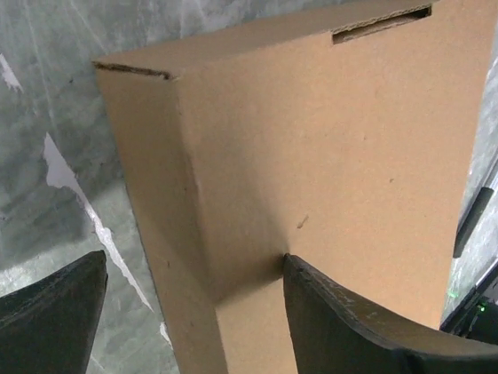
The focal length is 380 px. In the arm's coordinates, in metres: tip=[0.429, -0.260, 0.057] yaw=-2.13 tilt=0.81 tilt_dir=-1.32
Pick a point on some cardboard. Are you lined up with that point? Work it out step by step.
Cardboard: pixel (294, 117)
Spot straight below the gripper: (192, 260)
Error right in the image: about 0.026 m
Error up in the image: about 0.055 m
Image right, in the arm's axes = (cos(yaw), sin(yaw)) = (cos(-2.13), sin(-2.13)) = (-0.531, -0.848)
Image up, in the arm's axes = (-sin(yaw), cos(yaw)) = (0.848, -0.531)
Move = error right * image right + error up * image up = 0.026 * (-0.531, -0.848) + 0.055 * (0.848, -0.531) = (0.033, -0.051) m
New position = tip + move = (0.429, -0.260) + (0.033, -0.051) = (0.462, -0.311) m
Length of the move = sqrt(0.033^2 + (-0.051)^2) = 0.061 m
Lined up (within 0.02 m)? 0.061 >= 0.02, so no
